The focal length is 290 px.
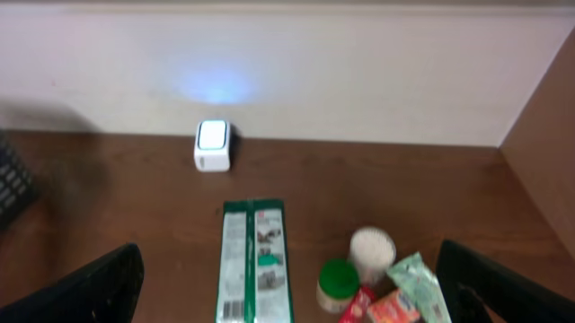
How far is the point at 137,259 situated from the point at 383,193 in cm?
69.0

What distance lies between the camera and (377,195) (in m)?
0.713

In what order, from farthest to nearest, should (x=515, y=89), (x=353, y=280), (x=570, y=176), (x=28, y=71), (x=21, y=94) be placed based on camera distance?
(x=21, y=94)
(x=28, y=71)
(x=515, y=89)
(x=570, y=176)
(x=353, y=280)

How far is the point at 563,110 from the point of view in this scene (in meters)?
0.617

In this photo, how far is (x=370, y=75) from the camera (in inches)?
27.71

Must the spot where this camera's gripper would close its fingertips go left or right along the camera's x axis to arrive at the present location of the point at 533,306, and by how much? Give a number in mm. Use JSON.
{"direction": "right", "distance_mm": 53}

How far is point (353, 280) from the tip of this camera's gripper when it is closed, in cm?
43.4

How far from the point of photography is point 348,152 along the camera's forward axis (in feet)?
2.699

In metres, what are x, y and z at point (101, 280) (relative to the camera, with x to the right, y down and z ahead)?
(-0.047, 0.031, 0.075)

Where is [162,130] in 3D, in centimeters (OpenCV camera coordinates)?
(-37.1, -9.0, 88.1)

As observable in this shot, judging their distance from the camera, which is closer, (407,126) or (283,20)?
(283,20)

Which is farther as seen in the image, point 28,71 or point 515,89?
point 28,71

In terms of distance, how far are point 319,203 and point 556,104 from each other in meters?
0.566

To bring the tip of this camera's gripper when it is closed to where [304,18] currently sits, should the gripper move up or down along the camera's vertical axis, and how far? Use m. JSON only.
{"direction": "up", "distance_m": 0.339}

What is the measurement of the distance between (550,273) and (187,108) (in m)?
0.908

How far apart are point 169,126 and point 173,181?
0.202m

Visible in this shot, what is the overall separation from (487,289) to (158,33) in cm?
76.0

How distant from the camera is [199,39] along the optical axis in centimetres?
67.2

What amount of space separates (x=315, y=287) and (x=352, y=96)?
0.465 meters

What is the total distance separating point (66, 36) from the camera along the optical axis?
689 millimetres

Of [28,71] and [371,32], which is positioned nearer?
[371,32]

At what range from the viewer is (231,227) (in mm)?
636

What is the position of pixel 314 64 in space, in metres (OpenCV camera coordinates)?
(0.069, -0.229, 0.694)

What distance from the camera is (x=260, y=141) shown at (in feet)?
2.832

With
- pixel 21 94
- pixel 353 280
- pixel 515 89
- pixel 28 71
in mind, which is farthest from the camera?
pixel 21 94

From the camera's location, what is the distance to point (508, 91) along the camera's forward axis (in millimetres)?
705

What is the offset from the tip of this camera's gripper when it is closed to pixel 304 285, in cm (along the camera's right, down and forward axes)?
(3.7, 20.6, 46.4)
